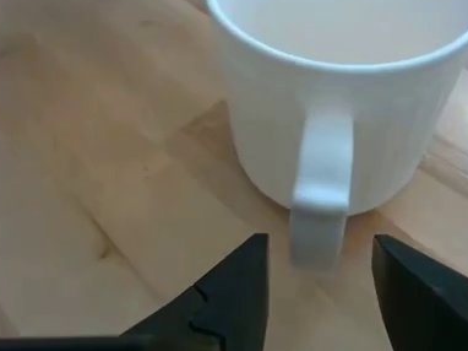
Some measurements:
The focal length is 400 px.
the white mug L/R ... right
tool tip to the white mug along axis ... 8.4cm
